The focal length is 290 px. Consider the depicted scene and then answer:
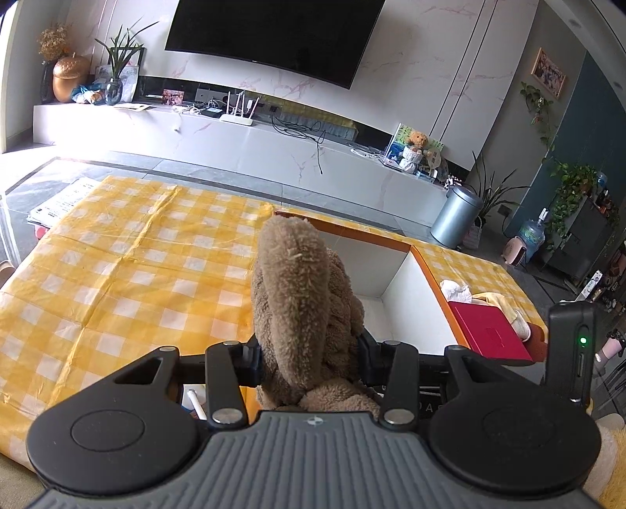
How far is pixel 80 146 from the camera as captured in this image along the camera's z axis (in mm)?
1376

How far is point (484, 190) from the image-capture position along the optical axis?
6.445 feet

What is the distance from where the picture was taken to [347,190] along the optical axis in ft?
5.92

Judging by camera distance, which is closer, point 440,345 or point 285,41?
point 440,345

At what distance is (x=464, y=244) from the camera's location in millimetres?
1943

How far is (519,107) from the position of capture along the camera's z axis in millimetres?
1694

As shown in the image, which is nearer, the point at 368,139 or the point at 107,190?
the point at 107,190

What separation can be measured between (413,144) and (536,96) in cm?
132.3

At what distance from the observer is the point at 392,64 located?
153.2cm

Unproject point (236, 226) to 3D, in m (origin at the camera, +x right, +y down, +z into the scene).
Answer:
(-0.136, -0.061, 0.506)

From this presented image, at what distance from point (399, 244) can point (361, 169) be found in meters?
1.44

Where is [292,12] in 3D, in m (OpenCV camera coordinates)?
(-0.120, -1.413, 1.215)

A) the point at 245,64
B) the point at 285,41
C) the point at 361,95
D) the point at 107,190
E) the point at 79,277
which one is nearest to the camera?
the point at 79,277

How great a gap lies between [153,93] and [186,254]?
1798 mm

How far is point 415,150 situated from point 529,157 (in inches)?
50.47

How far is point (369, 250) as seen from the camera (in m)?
0.40

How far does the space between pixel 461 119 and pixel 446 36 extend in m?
0.64

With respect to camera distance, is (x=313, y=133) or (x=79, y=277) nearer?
(x=79, y=277)

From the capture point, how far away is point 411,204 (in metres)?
1.91

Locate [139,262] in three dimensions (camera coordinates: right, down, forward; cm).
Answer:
(-24.4, 0.2, 35.8)

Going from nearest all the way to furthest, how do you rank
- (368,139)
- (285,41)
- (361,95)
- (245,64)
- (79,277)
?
(79,277) → (285,41) → (245,64) → (361,95) → (368,139)

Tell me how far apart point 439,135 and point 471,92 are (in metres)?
0.44

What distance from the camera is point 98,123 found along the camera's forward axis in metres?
1.32
